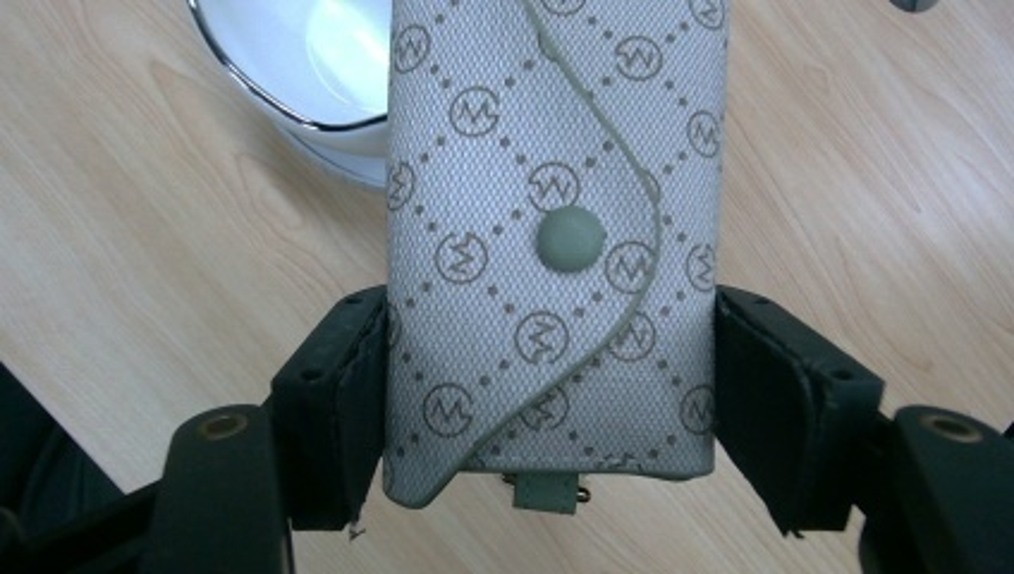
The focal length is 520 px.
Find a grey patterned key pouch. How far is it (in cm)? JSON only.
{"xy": [551, 240], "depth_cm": 8.2}
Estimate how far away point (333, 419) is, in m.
0.066
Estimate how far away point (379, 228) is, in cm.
25.3
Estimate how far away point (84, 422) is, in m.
0.224
